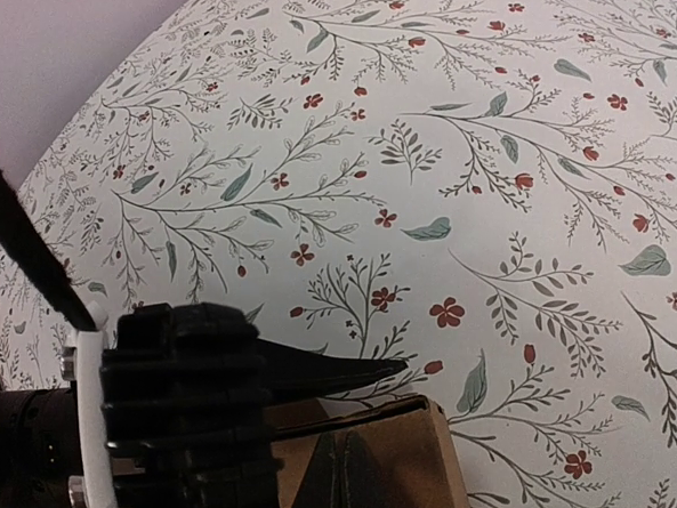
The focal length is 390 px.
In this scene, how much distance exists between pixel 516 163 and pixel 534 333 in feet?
0.35

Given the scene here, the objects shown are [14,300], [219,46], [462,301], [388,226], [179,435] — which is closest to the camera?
[179,435]

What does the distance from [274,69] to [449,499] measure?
35.2 cm

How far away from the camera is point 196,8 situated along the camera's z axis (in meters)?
0.48

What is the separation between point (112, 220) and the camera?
31.1 cm

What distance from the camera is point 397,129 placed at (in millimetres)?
257

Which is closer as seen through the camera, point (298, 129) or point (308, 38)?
point (298, 129)

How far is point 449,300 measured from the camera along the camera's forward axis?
0.20 metres

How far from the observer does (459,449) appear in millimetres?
165

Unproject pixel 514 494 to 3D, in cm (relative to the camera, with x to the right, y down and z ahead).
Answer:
(8.3, 11.4, 14.7)

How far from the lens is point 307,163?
0.27m

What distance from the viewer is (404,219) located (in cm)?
22.6

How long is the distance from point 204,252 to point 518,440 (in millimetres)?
225

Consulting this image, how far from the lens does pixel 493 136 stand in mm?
233

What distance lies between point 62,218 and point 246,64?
0.837 feet

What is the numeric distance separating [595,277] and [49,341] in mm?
411

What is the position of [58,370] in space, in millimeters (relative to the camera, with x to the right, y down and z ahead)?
(-233, 99, 258)

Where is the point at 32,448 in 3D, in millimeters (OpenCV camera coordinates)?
(-112, 72, 100)

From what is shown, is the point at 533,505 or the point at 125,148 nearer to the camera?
the point at 533,505

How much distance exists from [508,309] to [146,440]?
18.1 centimetres

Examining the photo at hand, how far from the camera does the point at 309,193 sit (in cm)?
25.5

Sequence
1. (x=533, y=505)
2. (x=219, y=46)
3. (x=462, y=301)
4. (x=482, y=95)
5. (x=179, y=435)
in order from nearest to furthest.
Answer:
1. (x=179, y=435)
2. (x=533, y=505)
3. (x=462, y=301)
4. (x=482, y=95)
5. (x=219, y=46)

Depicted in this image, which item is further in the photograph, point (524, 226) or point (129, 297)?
point (129, 297)
